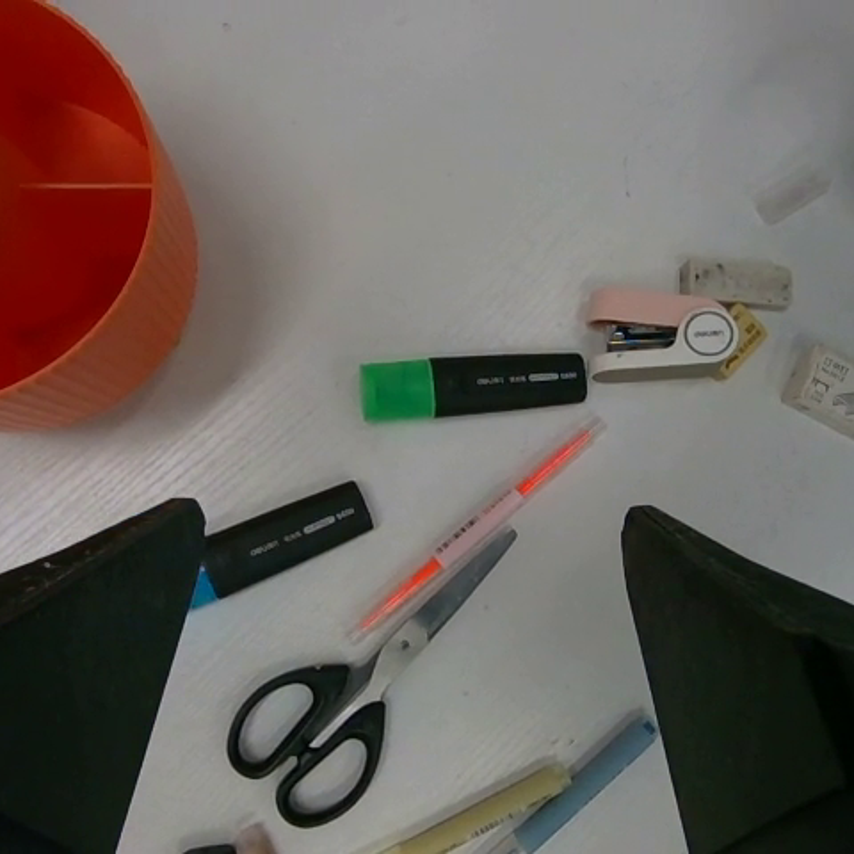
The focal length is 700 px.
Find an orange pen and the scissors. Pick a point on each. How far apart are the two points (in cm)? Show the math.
Orange pen: pixel (499, 511), depth: about 31.8 cm
Scissors: pixel (347, 707), depth: about 30.4 cm
Difference across the image: about 10.8 cm
Depth difference = 31.8 - 30.4 = 1.4 cm
Straight-line distance = sqrt(difference across the image^2 + depth difference^2) = sqrt(10.8^2 + 1.4^2) = 10.9 cm
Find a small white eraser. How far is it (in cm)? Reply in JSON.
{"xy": [835, 390], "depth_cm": 33.4}
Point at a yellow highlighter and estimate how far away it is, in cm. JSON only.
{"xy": [518, 799], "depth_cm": 30.4}
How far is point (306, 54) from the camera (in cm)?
33.6
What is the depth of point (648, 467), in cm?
33.4
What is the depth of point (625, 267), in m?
0.34
